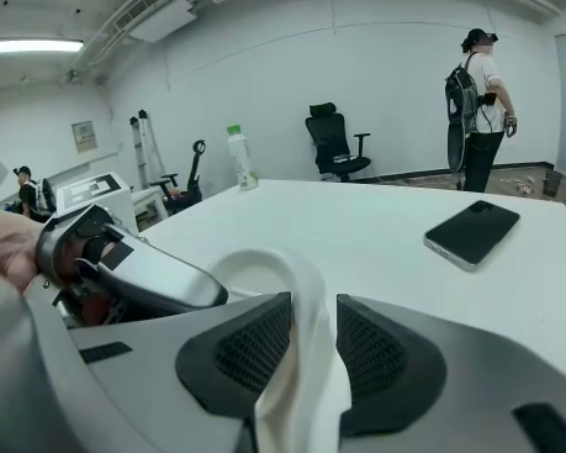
When you look at this picture and think about how far things are from the camera, which would you say is nearer, pixel <358, 57> or pixel <450, 253>? -> pixel <450, 253>
What's the distance to pixel <310, 225> from the camera position in m? Number only. -> 0.32
If you measured from the camera, how much farther would pixel <190, 143> be than pixel <270, 89> in m? Number only. -> 0.62
How far does pixel <216, 53> lie from the point of view of this shot in m? Number only. -> 1.87
Pixel <450, 253> from pixel <270, 89>, distance in m? Number only. -> 2.60
Would you say pixel <195, 80> lies more than 5 meters from where the camera is? -> no
